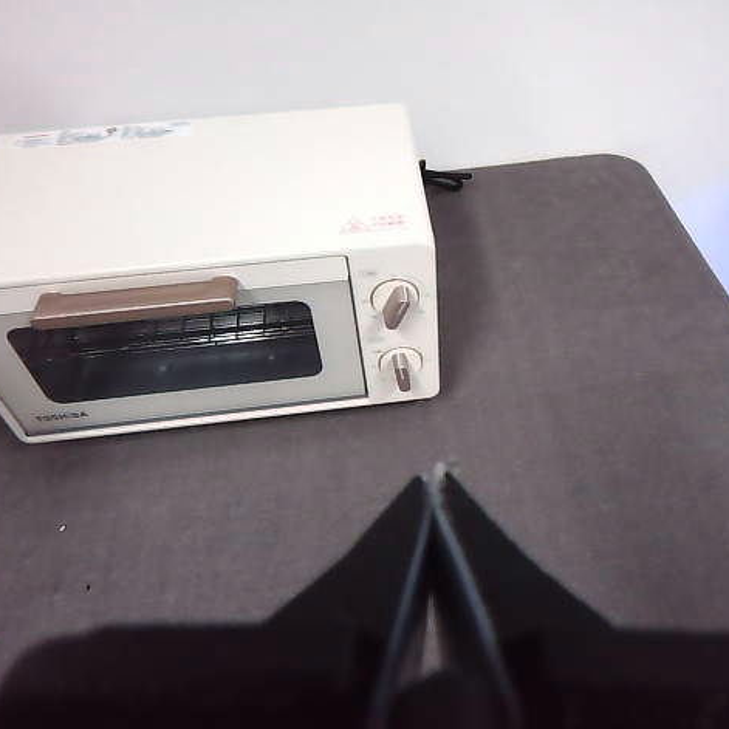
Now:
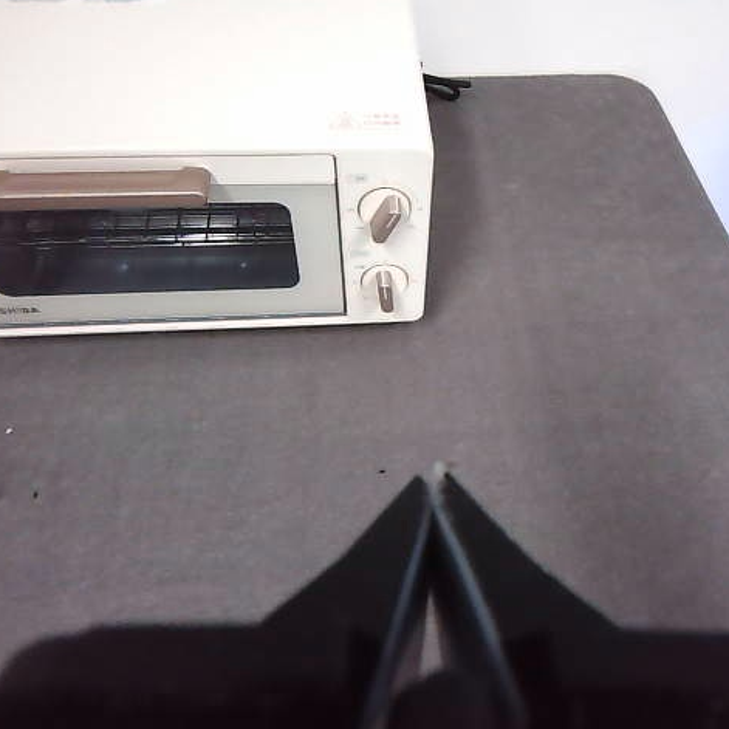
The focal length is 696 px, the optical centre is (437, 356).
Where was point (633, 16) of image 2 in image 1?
[617, 101]
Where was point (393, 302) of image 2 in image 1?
[410, 381]
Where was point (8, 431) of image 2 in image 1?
[61, 528]
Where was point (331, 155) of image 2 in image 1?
[343, 255]
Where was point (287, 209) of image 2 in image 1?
[307, 306]
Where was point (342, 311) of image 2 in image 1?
[364, 394]
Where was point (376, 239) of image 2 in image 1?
[389, 325]
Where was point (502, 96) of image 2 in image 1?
[501, 183]
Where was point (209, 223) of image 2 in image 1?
[239, 322]
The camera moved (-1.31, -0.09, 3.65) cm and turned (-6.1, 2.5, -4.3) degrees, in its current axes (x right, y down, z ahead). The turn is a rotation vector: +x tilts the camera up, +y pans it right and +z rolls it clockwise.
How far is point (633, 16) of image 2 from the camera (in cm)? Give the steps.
Same point in image 1: (617, 101)
Lens distortion: small
With the camera's turn undone = (617, 101) rotated by (6.1, -2.5, 4.3) degrees = (614, 31)
Parallax in x = 614 - 633 = -19 px
Pixels from centre = 614 - 437 = 177 px
Depth = (focal length * move right - pixels from centre * move ahead) / parallax = (696 * (-1.31) - 177 * 3.65) / (-19) = (-911.76 - 646.05) / (-19) = -1557.81 / (-19) = 82.0 cm
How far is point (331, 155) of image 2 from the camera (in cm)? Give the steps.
Same point in image 1: (343, 255)
Lens distortion: small
With the camera's turn undone = (343, 255) rotated by (6.1, -2.5, 4.3) degrees = (320, 169)
Parallax in y = 169 - 155 = 14 px
Pixels from centre = 169 - 356 = -187 px
Depth = (focal length * move down - pixels from centre * move ahead) / parallax = (696 * (-0.09) - (-187) * 3.65) / 14 = (-62.64 - (-682.55)) / 14 = 619.91 / 14 = 44.3 cm
